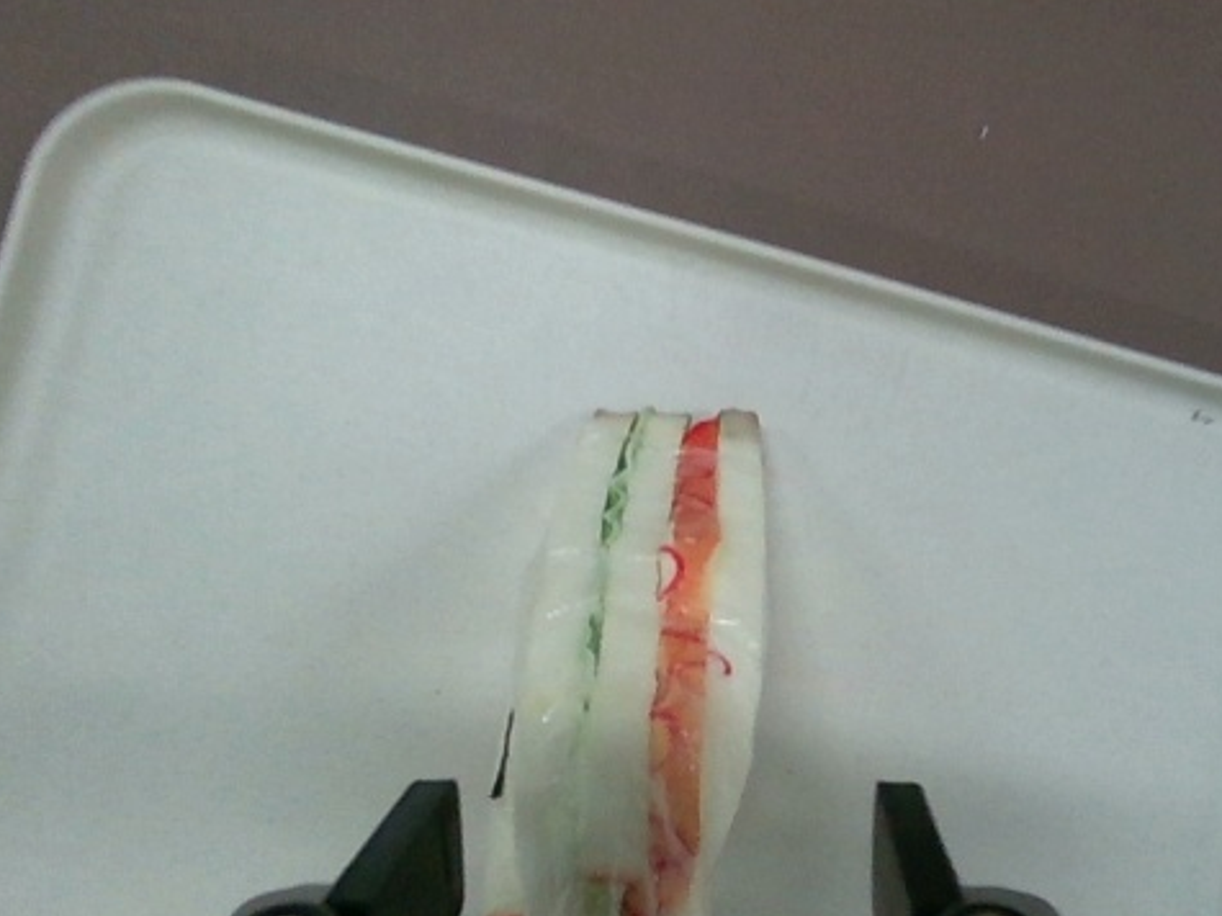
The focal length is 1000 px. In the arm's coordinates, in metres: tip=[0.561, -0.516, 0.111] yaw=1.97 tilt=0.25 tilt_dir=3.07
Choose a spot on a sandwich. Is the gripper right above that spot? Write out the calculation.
Sandwich: at (641, 693)
Spot straight below the gripper: (667, 783)
Offset right in the picture: about -0.004 m
Offset up in the picture: about 0.017 m
Picture right, in the arm's axes = (cos(yaw), sin(yaw)) = (cos(1.97), sin(1.97)) = (-0.389, 0.921)
Picture up, in the arm's axes = (-sin(yaw), cos(yaw)) = (-0.921, -0.389)
Move = offset right * picture right + offset up * picture up = -0.004 * (-0.389, 0.921) + 0.017 * (-0.921, -0.389) = (-0.014, -0.010) m
Goal = tip + move = (0.561, -0.516) + (-0.014, -0.010) = (0.547, -0.526) m
Length of the move = sqrt((-0.014)^2 + (-0.010)^2) = 0.017 m
Lined up (within 0.02 m)? 0.017 < 0.02, so yes
